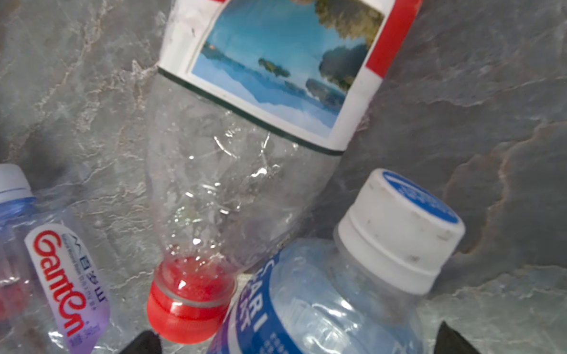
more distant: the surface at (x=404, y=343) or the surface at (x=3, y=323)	surface at (x=3, y=323)
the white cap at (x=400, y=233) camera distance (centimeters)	8.3
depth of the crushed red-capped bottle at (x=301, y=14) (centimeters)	8.5
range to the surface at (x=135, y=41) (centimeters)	15.2
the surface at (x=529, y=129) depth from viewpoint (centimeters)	10.7
